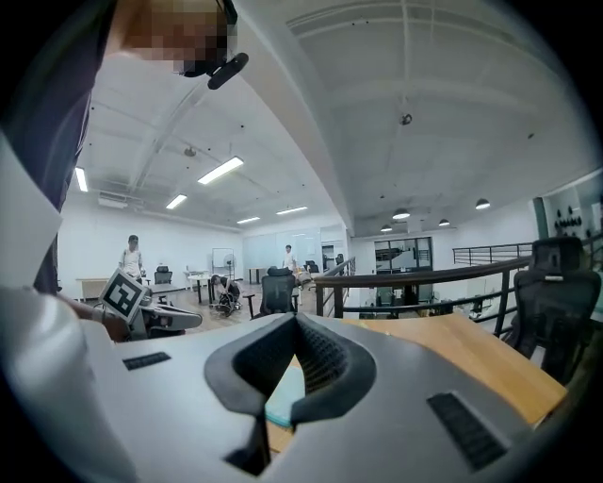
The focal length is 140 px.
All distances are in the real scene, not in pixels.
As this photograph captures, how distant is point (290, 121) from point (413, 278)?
1407 millimetres

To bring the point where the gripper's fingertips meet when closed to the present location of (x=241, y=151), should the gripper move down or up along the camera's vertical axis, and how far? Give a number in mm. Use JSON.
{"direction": "up", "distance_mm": 2144}

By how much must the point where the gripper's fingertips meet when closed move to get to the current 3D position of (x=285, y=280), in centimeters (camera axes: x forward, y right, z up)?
(195.4, -18.8, -49.1)

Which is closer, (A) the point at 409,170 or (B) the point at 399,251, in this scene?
(A) the point at 409,170

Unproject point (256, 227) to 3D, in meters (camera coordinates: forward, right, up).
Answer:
(5.994, -1.793, 0.694)

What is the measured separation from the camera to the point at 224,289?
9.787 feet

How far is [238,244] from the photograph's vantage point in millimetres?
6195

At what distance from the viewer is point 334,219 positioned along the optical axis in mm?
5457

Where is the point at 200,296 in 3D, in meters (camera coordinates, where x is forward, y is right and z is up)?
(3.286, -2.653, -1.430)

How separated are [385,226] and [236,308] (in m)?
6.30

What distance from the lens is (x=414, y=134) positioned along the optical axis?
1.99 meters

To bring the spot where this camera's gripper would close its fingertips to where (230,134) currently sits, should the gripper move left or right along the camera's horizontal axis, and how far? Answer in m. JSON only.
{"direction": "left", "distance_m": 1.321}

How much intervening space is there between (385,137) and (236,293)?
4.67 metres

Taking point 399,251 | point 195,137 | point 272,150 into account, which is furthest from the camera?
point 399,251

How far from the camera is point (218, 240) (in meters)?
5.61

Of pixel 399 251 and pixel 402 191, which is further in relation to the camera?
pixel 399 251

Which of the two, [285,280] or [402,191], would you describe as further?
[402,191]

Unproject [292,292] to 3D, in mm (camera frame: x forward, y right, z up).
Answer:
(1969, -81, -700)

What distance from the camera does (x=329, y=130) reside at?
221.2 centimetres

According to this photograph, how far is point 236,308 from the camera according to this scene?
3018 millimetres

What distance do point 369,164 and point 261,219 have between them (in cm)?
459.0

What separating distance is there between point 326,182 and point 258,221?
4703 mm

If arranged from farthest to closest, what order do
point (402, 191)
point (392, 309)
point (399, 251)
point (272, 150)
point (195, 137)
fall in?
point (399, 251)
point (402, 191)
point (272, 150)
point (195, 137)
point (392, 309)

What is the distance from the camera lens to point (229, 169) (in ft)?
7.22

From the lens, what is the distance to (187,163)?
8.954ft

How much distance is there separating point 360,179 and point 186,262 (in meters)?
6.58

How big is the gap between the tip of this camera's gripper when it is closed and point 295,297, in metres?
1.59
